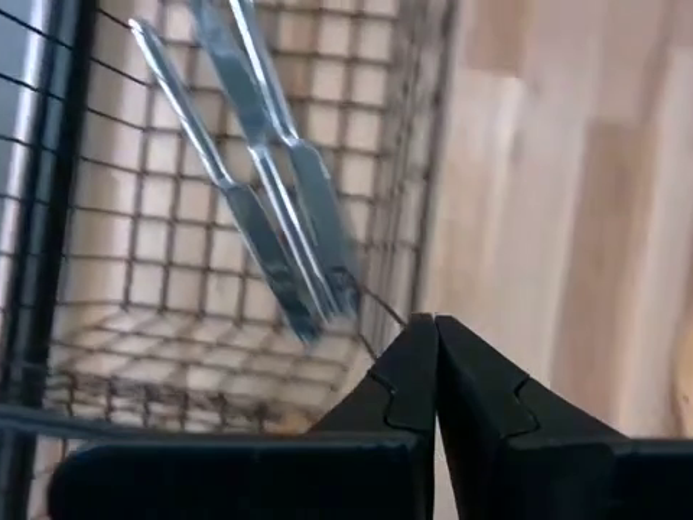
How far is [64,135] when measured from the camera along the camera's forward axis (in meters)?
0.308

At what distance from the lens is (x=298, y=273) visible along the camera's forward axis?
293 millimetres

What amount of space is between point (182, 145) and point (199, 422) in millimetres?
176

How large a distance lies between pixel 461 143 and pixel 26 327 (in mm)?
294

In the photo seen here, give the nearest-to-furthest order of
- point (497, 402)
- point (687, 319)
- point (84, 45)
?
point (497, 402) → point (687, 319) → point (84, 45)

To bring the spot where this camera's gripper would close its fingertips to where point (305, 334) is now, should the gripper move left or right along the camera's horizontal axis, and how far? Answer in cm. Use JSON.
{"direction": "left", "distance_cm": 4.6}

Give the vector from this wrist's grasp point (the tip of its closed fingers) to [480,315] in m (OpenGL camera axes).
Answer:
(0.061, -0.014, -0.171)

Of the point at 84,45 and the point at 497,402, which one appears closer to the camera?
the point at 497,402

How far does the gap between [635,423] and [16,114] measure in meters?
0.425

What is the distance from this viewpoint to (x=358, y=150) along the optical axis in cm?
29.2

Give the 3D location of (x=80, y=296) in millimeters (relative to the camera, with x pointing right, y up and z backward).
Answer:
(-170, -24, -316)

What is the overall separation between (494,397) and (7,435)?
1.144 feet

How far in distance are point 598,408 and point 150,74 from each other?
1.140ft

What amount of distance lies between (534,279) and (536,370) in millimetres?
55

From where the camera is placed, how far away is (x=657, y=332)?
10.30 inches

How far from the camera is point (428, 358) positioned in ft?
0.268

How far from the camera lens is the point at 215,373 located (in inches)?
11.92

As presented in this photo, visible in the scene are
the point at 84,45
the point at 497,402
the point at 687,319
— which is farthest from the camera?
the point at 84,45

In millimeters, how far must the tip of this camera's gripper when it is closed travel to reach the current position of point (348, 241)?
185

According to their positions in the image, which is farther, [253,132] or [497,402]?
[253,132]

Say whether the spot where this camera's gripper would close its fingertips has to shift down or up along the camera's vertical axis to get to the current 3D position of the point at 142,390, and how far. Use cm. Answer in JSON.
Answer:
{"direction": "down", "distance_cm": 6.4}

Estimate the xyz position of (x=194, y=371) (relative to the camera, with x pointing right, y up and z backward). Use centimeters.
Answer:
(-9.6, -7.1, -30.5)

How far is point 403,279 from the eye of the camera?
0.939 ft

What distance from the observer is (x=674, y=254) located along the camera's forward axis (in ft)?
0.856

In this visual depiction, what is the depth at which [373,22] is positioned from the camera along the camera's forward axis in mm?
292

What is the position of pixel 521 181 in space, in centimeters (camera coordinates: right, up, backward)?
(10.7, 4.8, -27.6)
